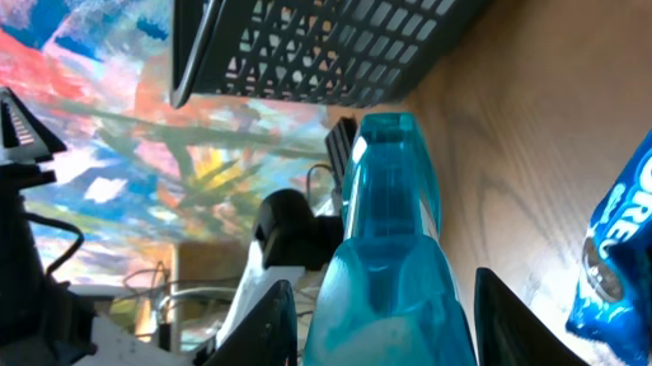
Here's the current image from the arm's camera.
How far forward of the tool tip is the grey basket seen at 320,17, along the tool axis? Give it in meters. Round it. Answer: 0.35 meters.
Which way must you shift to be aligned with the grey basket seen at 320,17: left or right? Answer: Left.
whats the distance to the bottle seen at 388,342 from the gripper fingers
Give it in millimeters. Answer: 27 millimeters.
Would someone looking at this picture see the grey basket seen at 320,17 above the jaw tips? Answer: Yes.
